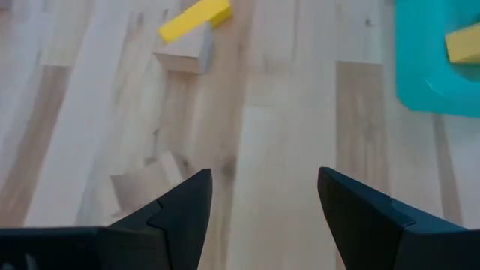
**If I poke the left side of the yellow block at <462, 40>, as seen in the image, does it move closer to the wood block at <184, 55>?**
No.

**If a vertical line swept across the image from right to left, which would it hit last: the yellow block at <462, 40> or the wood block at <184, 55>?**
The wood block.

